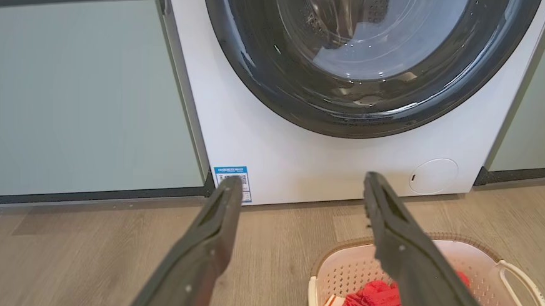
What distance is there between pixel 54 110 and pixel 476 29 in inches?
28.55

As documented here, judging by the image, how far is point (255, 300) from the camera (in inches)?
22.72

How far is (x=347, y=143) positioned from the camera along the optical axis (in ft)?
1.977

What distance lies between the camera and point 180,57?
20.27 inches

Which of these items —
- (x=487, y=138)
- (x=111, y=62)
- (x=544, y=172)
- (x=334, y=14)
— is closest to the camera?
(x=334, y=14)

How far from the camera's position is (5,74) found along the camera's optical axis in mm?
542

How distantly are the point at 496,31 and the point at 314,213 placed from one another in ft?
1.672

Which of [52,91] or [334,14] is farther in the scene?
[52,91]

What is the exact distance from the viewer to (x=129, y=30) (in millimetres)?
489

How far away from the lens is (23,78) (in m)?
0.547

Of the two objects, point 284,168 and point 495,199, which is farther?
point 495,199

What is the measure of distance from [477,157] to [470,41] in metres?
0.303

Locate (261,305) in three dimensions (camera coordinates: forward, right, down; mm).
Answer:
(568, -19, 277)

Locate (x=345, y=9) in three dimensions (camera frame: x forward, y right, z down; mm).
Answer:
(468, 115, -228)

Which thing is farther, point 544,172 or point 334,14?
point 544,172

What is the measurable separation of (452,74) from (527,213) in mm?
475

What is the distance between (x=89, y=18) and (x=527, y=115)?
0.824 metres

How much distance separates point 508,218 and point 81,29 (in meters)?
0.938

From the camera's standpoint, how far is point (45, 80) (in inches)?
21.56

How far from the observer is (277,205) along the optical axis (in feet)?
2.470

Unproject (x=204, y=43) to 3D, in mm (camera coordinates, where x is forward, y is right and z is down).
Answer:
(490, -106, -172)

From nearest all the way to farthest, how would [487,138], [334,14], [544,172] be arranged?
[334,14], [487,138], [544,172]

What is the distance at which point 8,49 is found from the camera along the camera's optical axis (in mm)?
515
